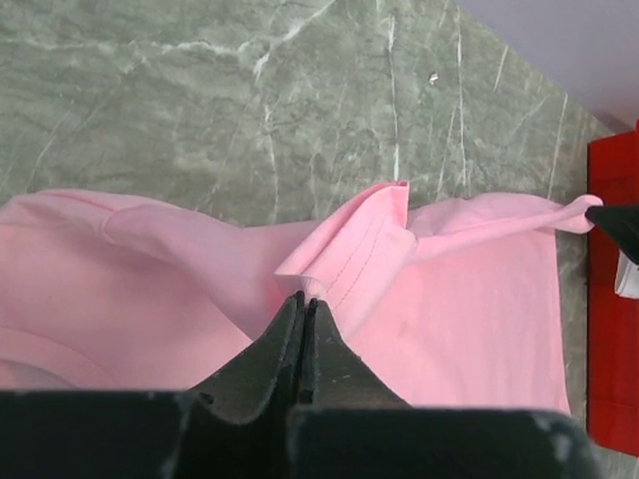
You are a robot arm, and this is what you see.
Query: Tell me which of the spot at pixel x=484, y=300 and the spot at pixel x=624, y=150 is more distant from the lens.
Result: The spot at pixel x=624, y=150, I'd say.
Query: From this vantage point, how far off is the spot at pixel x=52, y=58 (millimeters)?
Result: 255 millimeters.
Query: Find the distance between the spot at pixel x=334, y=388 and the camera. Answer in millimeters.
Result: Maybe 81 millimeters.
